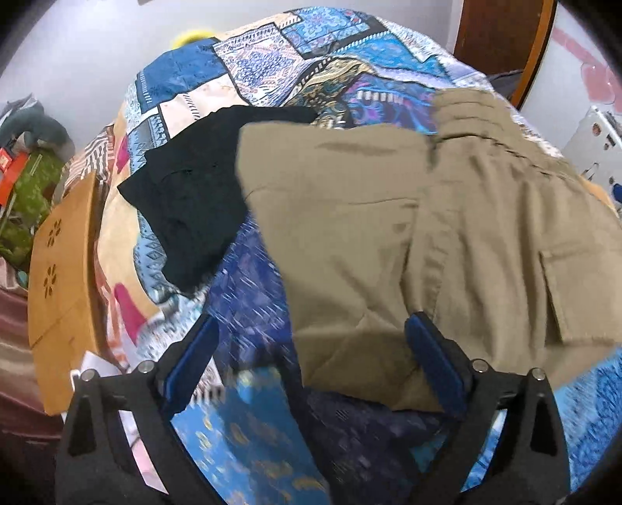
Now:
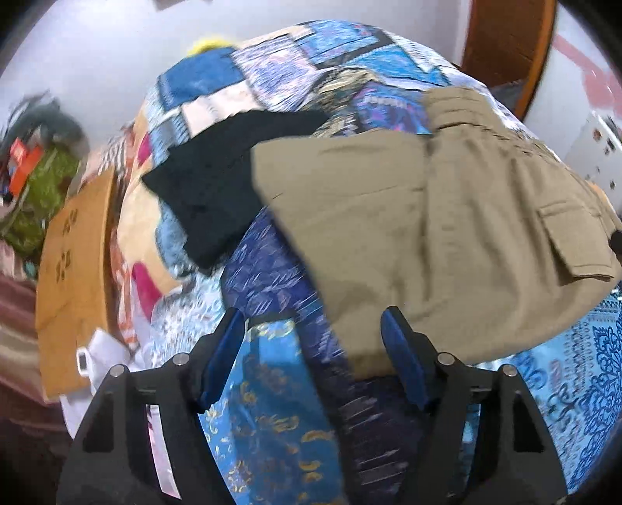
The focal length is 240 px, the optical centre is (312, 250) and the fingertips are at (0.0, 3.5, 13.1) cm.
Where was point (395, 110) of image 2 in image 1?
[392, 107]
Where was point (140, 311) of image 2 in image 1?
[126, 334]
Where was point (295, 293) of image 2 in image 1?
[283, 335]
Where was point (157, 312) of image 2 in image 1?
[142, 338]
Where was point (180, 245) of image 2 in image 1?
[159, 265]
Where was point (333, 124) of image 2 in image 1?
[321, 123]
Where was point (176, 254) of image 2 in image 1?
[156, 275]
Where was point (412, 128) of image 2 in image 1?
[410, 126]
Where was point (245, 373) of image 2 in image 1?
[236, 416]
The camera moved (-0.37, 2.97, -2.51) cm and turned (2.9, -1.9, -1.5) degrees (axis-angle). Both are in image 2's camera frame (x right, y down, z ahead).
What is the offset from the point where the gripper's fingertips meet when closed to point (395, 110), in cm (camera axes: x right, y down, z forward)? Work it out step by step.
Same point in image 1: (392, 107)
Lens distortion: too large to triangulate
Depth by eye ~ 24.4 cm
Right of the camera ~ 10.2 cm
Down from the camera ~ -17.1 cm
From the fingertips = (right, down, depth) - fingertips = (10.2, -17.1, 24.4) - (0.0, 3.5, 13.1) = (10.2, -20.6, 11.3) cm
Would the fingertips close on that exact spot? no
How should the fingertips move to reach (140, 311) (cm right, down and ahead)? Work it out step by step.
Same point in image 1: (126, 334)
Lens distortion: too large to triangulate
Depth by eye ~ 24.2 cm
Right of the camera ~ -22.0 cm
Down from the camera ~ 7.8 cm
From the fingertips = (right, down, depth) - fingertips = (-22.0, 7.8, 24.2) - (0.0, 3.5, 13.1) = (-22.0, 4.3, 11.1) cm
Would the fingertips close on that exact spot? no
